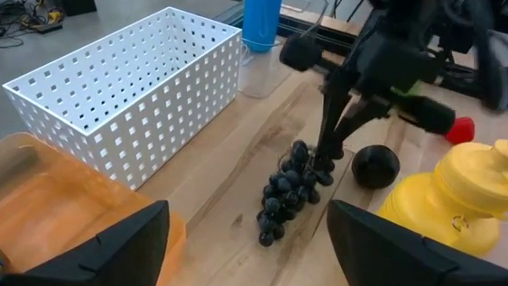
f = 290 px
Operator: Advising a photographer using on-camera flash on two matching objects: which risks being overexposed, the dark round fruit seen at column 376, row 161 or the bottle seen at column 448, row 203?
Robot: the bottle
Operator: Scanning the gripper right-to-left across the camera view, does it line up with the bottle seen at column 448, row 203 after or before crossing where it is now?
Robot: before
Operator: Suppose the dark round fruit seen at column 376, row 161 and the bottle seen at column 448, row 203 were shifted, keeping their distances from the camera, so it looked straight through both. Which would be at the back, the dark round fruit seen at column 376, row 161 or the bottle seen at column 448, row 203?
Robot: the dark round fruit
